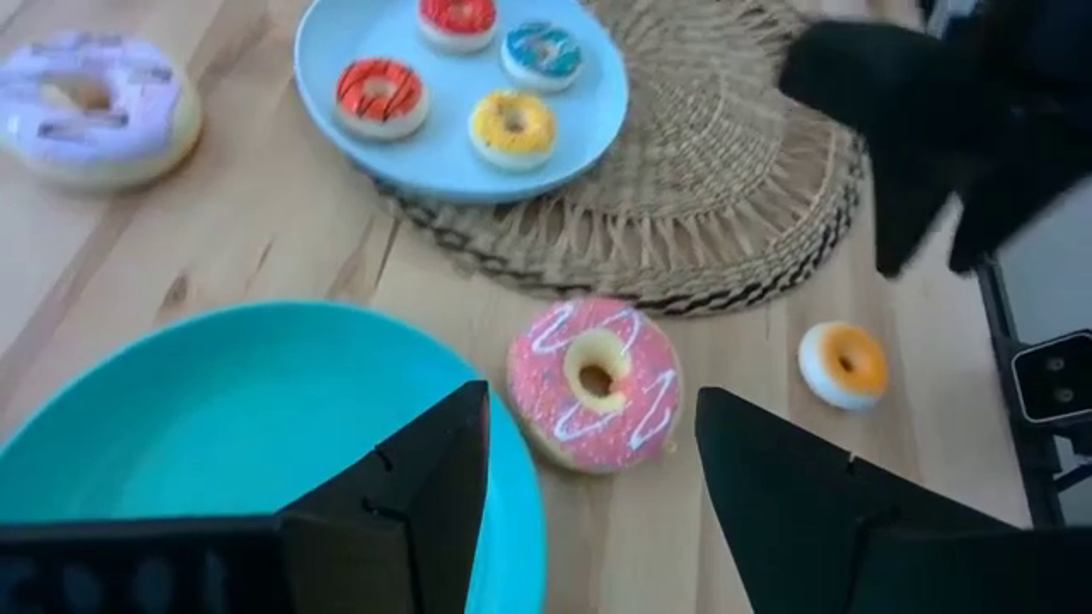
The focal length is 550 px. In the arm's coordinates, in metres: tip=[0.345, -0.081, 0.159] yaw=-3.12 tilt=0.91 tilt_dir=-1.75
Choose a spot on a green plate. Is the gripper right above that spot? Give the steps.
Green plate: pixel (256, 427)
Where the gripper would land: (491, 533)
Error right in the image ≈ -0.102 m
Error up in the image ≈ 0.040 m
Image right, in the arm's axes = (cos(yaw), sin(yaw)) = (cos(-3.12), sin(-3.12)) = (-1.000, -0.022)
Image up, in the arm's axes = (-sin(yaw), cos(yaw)) = (0.022, -1.000)
Move = error right × image right + error up × image up = -0.102 × (-1.000, -0.022) + 0.040 × (0.022, -1.000) = (0.103, -0.038) m
New position = tip + move = (0.345, -0.081) + (0.103, -0.038) = (0.448, -0.119) m
Distance to move = √(0.103² + (-0.038)²) = 0.110 m
Lined up (within 0.02 m)? 0.110 ≥ 0.02, so no
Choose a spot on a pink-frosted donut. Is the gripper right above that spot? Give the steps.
Pink-frosted donut: pixel (594, 381)
Where the gripper would land: (491, 533)
Error right in the image ≈ 0.046 m
Error up in the image ≈ 0.071 m
Image right, in the arm's axes = (cos(yaw), sin(yaw)) = (cos(-3.12), sin(-3.12)) = (-1.000, -0.022)
Image up, in the arm's axes = (-sin(yaw), cos(yaw)) = (0.022, -1.000)
Move = error right × image right + error up × image up = 0.046 × (-1.000, -0.022) + 0.071 × (0.022, -1.000) = (-0.044, -0.072) m
New position = tip + move = (0.345, -0.081) + (-0.044, -0.072) = (0.301, -0.153) m
Distance to move = √((-0.044)² + (-0.072)²) = 0.084 m
Lined up (within 0.02 m)? 0.084 ≥ 0.02, so no
